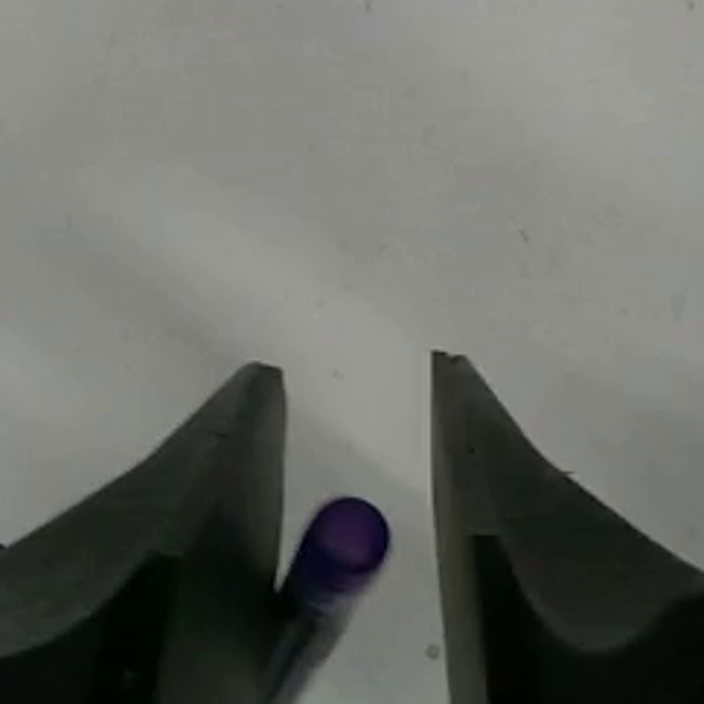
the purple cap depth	12.3 cm
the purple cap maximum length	1.3 cm
